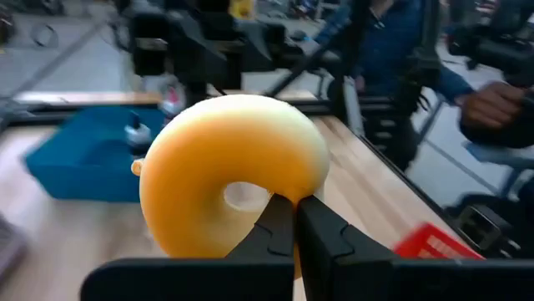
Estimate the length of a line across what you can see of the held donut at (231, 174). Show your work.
Actual size ≈ 7.3 cm
Opposite edges: (147, 223), (302, 113)
Size in pixels = √((302 − 147)² + (223 − 113)²) = 190 px
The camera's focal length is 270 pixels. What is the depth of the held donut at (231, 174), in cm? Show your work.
Depth = focal length × actual size ÷ size in pixels = 270 × 7.3 ÷ 190 = 10.4 cm
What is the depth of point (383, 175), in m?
0.526
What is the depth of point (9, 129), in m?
0.519
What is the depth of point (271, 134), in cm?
9.3
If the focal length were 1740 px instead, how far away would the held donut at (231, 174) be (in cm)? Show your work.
Depth = focal length × actual size ÷ size in pixels = 1740 × 7.3 ÷ 190 = 66.9 cm
